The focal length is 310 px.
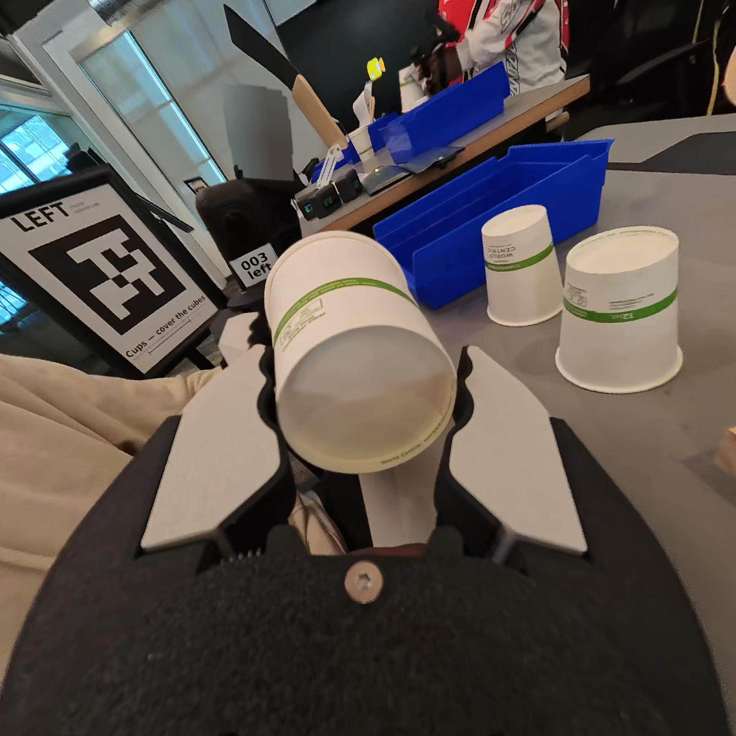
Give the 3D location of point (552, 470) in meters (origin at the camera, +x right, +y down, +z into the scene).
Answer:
(0.043, 0.024, 0.072)

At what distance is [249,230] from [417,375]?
220 millimetres

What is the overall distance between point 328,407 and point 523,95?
118.7cm

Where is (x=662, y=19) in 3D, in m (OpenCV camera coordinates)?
(1.064, -1.258, 1.114)

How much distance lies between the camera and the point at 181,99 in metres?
3.900

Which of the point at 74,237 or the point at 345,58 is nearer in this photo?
the point at 74,237

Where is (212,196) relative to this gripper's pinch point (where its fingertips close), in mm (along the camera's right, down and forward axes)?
(-115, -117, 86)

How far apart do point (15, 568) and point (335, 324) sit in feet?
1.051

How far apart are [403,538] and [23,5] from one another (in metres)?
5.569

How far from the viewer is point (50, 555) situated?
24.2 cm

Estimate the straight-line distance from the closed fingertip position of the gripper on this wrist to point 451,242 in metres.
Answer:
0.320

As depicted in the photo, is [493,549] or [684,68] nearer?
[493,549]

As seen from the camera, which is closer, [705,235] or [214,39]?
[705,235]

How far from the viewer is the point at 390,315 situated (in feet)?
0.323

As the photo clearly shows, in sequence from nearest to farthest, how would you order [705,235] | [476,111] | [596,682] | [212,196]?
[596,682] → [212,196] → [705,235] → [476,111]

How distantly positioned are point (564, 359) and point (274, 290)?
0.881 feet

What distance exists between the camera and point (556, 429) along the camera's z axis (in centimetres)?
8.4

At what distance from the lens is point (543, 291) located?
0.340 meters

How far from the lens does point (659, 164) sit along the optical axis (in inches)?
19.29

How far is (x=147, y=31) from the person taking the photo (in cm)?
352.4

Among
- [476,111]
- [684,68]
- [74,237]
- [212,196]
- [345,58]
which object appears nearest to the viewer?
[212,196]

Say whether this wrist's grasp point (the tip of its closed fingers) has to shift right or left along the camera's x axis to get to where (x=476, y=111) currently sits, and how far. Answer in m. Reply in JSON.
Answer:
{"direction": "right", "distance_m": 0.282}

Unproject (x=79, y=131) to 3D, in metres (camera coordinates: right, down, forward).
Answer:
(-3.420, -2.811, 3.666)

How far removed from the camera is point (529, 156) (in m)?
0.516

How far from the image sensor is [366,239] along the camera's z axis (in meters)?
0.161

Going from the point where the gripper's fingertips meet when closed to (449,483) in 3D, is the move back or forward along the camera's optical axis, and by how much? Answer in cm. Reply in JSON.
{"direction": "back", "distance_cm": 7.3}

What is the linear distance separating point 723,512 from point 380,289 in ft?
0.805
